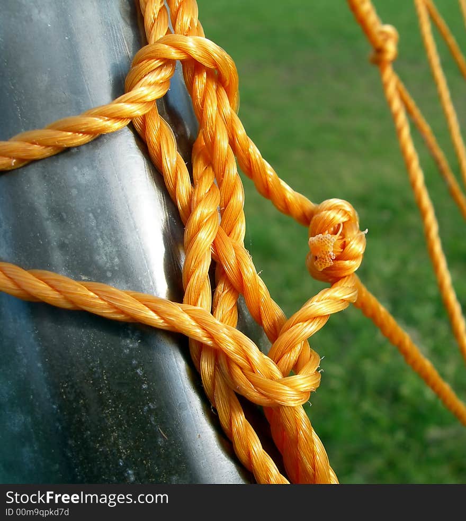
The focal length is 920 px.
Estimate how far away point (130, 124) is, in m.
0.183
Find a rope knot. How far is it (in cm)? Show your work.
Position in the image: (334, 241)
Edges: (331, 281), (339, 199)
Apparent size = sqrt((339 - 331)^2 + (281 - 199)^2) = 82 px
Real size: about 1.7 cm
Distance from the camera = focal length * real size / apparent size = 920 * 1.7 / 82 = 19.1 cm
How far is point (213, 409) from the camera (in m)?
0.182
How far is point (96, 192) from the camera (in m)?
0.179
